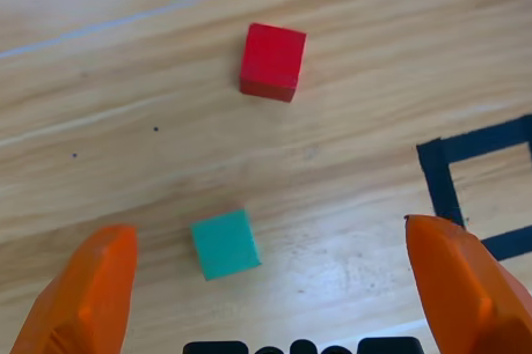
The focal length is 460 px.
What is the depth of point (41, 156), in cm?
35.5
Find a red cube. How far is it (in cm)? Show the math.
Pixel: (271, 60)
Edge pixels: (264, 98), (278, 26)
Apparent size = √((278 - 264)² + (98 - 26)²) = 73 px
True size ≈ 5.1 cm
Depth = focal length · true size / apparent size = 460 · 5.1 / 73 = 32.1 cm
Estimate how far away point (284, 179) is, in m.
0.351
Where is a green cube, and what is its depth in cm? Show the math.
Pixel: (225, 243)
Edge pixels: (217, 216), (233, 273)
Apparent size = √((233 - 217)² + (273 - 216)²) = 59 px
True size ≈ 4.0 cm
Depth = focal length · true size / apparent size = 460 · 4.0 / 59 = 31.2 cm
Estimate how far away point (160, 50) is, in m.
0.352
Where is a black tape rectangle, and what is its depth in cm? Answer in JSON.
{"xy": [486, 139], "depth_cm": 34.6}
